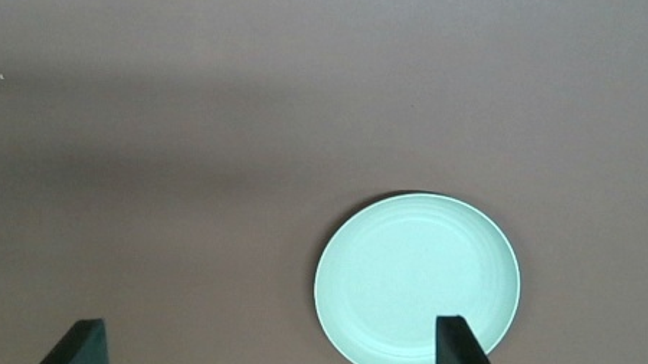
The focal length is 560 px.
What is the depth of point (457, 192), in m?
0.612
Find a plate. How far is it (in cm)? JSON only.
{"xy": [415, 258], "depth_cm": 62.3}
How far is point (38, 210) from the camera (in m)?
0.628
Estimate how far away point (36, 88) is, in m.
0.599
